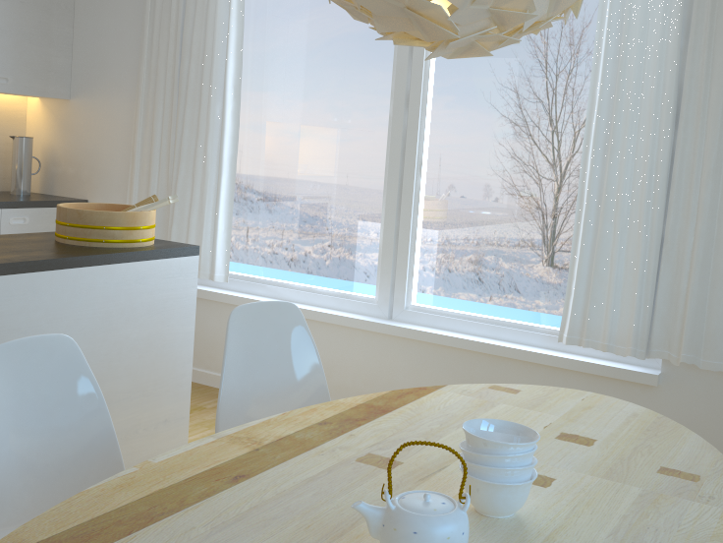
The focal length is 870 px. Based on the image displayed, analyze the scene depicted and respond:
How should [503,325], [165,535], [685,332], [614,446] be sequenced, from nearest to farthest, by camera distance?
[165,535]
[614,446]
[685,332]
[503,325]

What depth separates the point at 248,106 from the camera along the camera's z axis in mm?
4815

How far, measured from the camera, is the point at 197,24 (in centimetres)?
473

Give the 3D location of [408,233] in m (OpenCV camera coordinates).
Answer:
(0.23, -0.19, 4.33)

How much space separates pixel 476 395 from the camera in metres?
2.49

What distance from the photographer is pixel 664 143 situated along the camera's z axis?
349 centimetres

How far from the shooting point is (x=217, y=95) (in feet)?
15.5

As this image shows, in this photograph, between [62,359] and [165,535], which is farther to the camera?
[62,359]

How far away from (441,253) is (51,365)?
95.7 inches

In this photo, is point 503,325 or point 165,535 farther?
point 503,325

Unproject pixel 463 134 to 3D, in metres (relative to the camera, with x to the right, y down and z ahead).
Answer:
(0.49, -0.66, 4.16)

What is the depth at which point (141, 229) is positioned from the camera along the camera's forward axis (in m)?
3.43

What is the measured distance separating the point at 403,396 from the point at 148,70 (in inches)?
127

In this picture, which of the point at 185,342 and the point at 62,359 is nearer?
the point at 62,359

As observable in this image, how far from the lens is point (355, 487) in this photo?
178 centimetres

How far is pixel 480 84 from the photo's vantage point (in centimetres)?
409

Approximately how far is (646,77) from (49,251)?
2.44 meters

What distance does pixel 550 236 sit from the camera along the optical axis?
398 centimetres

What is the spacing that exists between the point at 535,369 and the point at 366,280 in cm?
102

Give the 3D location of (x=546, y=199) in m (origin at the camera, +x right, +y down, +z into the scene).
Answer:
(0.86, -0.33, 3.97)

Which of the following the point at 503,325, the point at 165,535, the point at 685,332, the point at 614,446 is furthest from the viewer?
the point at 503,325

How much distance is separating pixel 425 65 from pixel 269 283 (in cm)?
148

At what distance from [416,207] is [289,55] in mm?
1121
